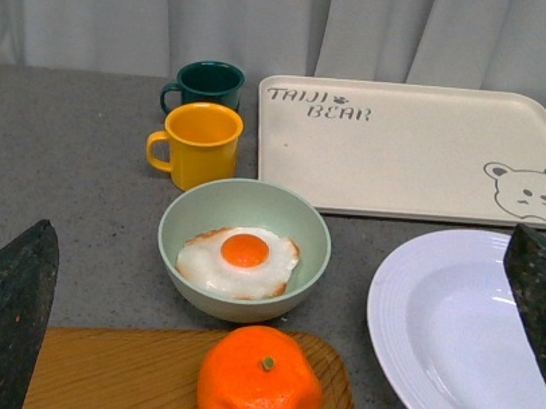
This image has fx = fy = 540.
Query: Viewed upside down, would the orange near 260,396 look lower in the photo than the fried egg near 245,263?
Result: no
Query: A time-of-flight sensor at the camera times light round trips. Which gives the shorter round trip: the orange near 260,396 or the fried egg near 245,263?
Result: the orange
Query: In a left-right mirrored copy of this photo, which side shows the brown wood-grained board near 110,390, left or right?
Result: right
